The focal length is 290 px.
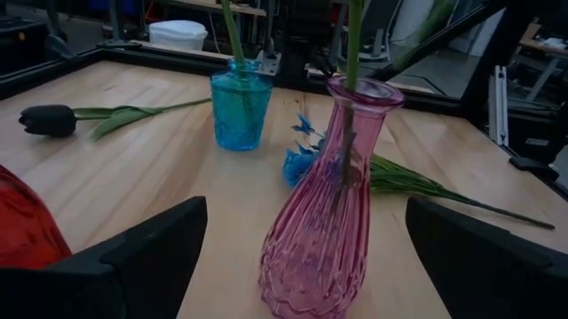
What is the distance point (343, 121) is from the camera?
0.129m

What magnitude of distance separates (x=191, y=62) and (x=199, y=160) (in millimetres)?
318

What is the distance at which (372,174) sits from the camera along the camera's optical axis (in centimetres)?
30.4

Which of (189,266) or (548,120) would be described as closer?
(189,266)

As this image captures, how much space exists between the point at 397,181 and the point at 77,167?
325 mm

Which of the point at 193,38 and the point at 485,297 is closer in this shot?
the point at 485,297

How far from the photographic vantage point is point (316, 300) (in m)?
0.162

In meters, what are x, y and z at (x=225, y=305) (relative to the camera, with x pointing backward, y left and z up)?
(-0.184, 0.039, -0.092)

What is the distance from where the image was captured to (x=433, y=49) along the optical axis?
50.6 centimetres

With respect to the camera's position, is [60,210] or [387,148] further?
[387,148]

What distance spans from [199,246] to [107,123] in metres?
0.304

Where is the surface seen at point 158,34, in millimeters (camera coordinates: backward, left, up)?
(-1945, 869, 874)

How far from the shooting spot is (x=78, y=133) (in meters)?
0.323

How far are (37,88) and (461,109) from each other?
72.1 cm

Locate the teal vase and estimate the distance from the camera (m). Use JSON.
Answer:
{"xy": [240, 105], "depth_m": 0.314}

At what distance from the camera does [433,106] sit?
568 millimetres

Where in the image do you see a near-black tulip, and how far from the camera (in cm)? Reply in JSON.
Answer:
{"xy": [50, 120], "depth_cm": 29.4}

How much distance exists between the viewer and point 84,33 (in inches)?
129.88

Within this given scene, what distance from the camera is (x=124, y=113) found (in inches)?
13.91
